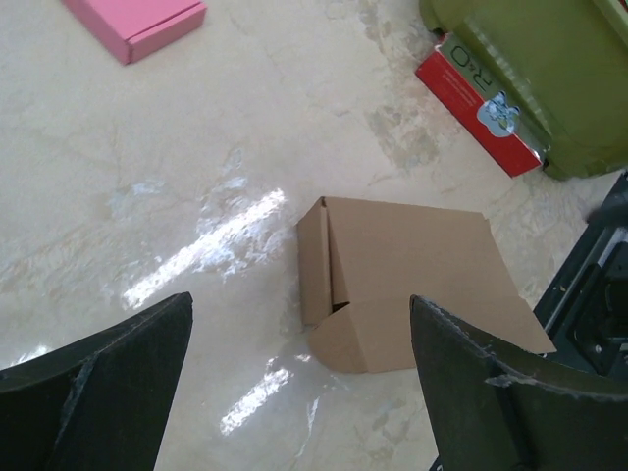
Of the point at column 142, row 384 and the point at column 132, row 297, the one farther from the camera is the point at column 132, row 297.
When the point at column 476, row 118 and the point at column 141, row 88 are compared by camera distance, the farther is the point at column 476, row 118.
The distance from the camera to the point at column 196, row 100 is three hundred thirty-five millimetres.
